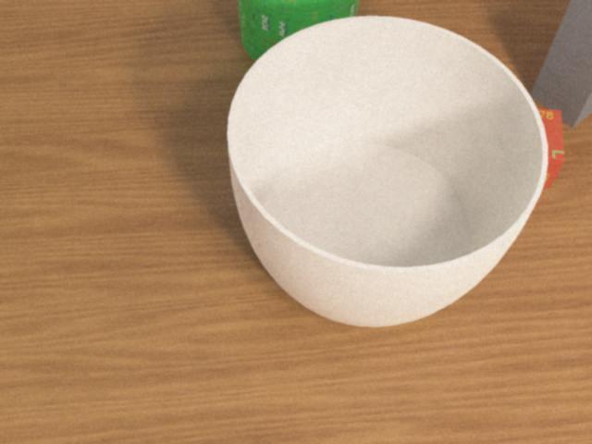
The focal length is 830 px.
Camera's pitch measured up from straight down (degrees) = 32 degrees
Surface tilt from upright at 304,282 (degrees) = 6 degrees
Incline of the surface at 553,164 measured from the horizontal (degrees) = 90 degrees
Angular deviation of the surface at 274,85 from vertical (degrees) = 4 degrees
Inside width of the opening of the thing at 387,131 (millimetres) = 228 mm
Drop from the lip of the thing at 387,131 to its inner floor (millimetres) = 135 mm
